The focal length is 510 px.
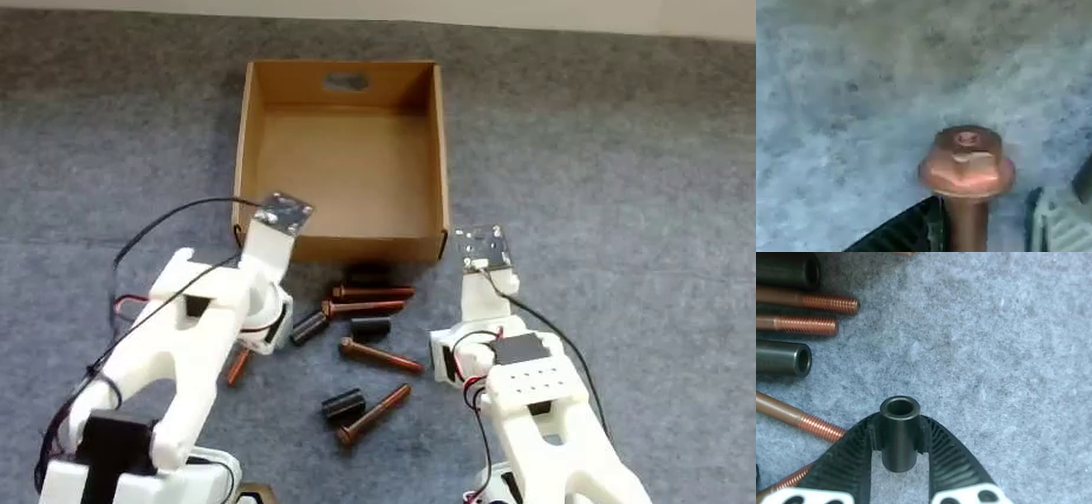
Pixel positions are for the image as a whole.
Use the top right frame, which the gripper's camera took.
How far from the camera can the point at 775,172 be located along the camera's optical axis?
0.369ft

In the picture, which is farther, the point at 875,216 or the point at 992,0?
the point at 875,216

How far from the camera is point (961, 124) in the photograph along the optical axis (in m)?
0.10

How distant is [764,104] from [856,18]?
0.087 ft

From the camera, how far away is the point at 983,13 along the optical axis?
0.311 feet

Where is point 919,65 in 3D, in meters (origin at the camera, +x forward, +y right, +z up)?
(0.100, -0.001, 0.012)

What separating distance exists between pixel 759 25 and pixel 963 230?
5.7 centimetres

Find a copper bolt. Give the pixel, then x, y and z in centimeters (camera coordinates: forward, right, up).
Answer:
(969, 251), at (10.9, 1.0, -2.7)

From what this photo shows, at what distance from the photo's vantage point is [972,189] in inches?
3.79

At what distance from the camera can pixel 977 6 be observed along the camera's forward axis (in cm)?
9.4

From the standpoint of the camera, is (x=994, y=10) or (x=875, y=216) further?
(x=875, y=216)

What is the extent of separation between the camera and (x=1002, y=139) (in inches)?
4.10

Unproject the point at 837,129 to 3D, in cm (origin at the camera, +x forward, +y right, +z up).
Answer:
(10.7, -1.8, -0.1)

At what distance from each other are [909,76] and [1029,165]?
3.1cm

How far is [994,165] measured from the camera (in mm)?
96

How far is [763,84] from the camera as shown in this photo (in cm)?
10.5
